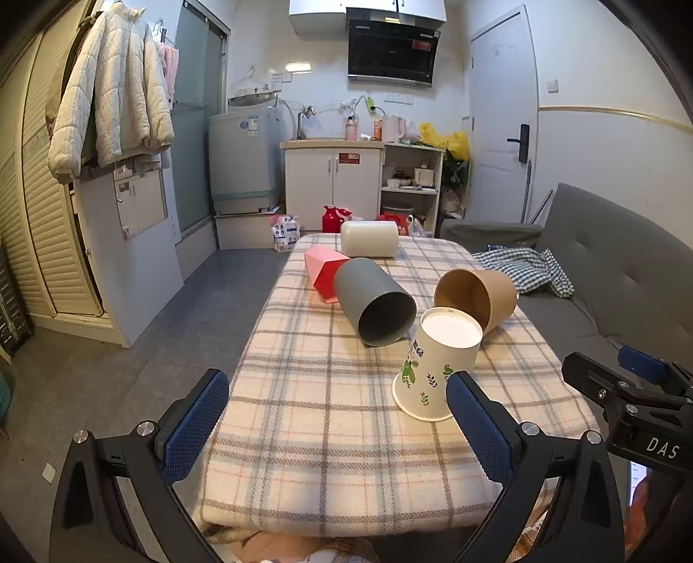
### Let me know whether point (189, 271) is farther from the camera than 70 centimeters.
Yes.

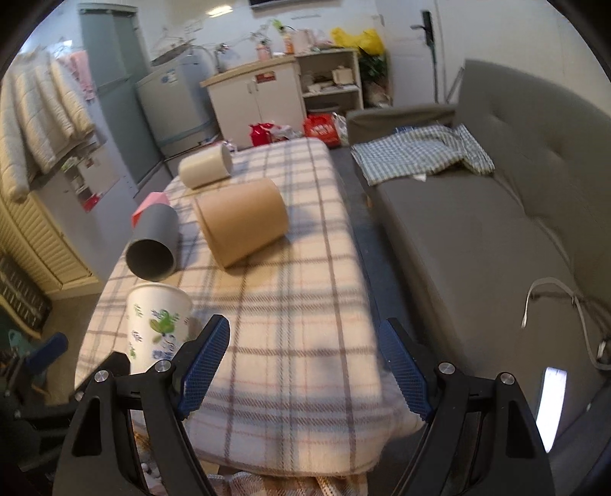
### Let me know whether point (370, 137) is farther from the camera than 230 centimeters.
No.

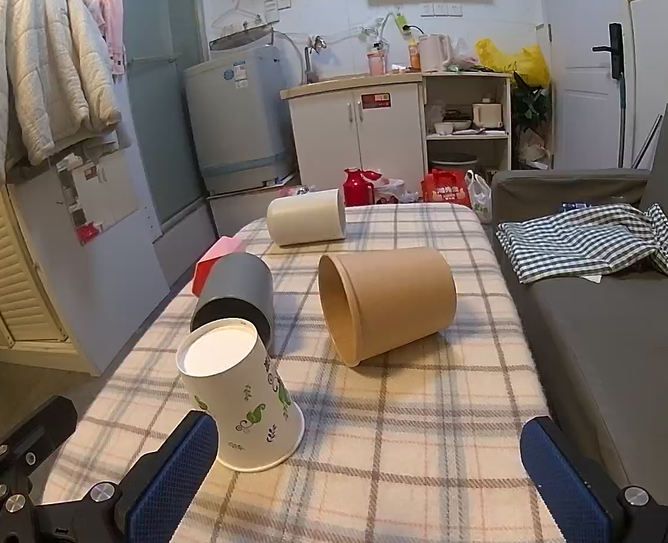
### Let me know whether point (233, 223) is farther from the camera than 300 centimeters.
No.

